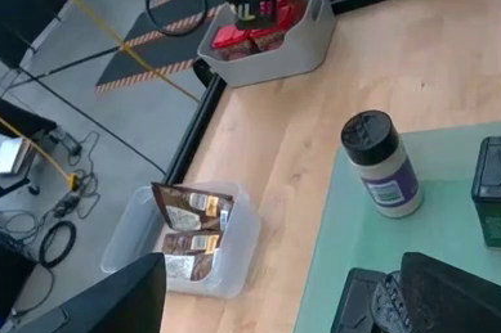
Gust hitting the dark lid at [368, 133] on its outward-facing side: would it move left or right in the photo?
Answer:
left
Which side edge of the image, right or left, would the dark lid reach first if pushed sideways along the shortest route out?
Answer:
right
